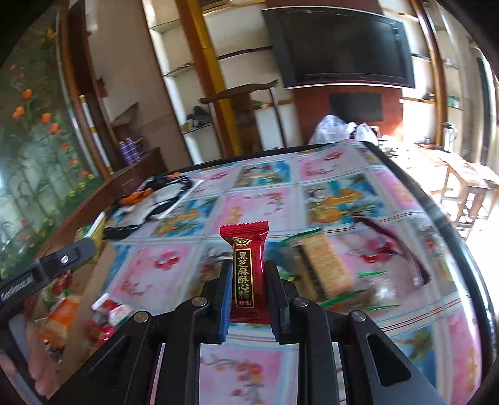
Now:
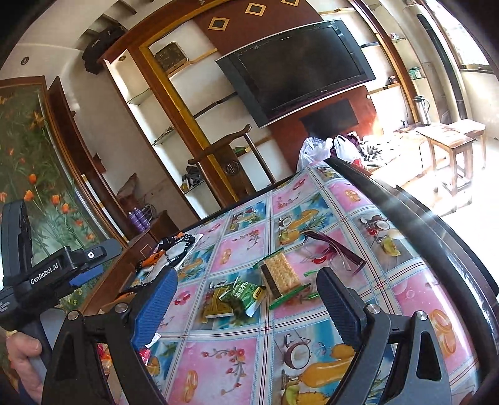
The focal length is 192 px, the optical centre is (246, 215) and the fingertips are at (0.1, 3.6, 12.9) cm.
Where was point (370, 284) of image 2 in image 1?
[428, 306]
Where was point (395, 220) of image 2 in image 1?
[445, 238]
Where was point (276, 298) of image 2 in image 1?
[322, 301]
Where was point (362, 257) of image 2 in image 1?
[427, 272]
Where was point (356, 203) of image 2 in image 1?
[410, 203]
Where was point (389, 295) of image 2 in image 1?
[444, 325]
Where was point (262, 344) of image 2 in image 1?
[292, 363]
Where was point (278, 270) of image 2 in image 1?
[322, 260]
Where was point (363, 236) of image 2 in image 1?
[422, 246]
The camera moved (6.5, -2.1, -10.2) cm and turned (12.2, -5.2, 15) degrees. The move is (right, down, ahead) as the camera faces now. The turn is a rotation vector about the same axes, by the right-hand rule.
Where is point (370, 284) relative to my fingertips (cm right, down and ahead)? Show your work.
Match in image 1: (428, 306)
Lens distortion: too large to triangulate
Depth by eye ≈ 17.5 cm
Right of the camera ≈ 14.3 cm
Down from the camera ≈ 7.9 cm
Offset = (right, down, depth) - fingertips = (14.3, 7.9, 17.5) - (0.1, 3.6, 12.9) = (14.2, 4.3, 4.6) cm
Between the fingers? no
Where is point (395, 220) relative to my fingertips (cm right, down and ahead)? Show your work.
Match in image 1: (445, 238)
Lens distortion: too large to triangulate
Depth by eye ≈ 22.4 cm
Right of the camera ≈ 22.5 cm
Down from the camera ≈ 0.7 cm
Offset = (right, down, depth) - fingertips = (22.5, 0.7, 22.4) - (0.1, 3.6, 12.9) = (22.4, -2.9, 9.5) cm
Between the fingers? no
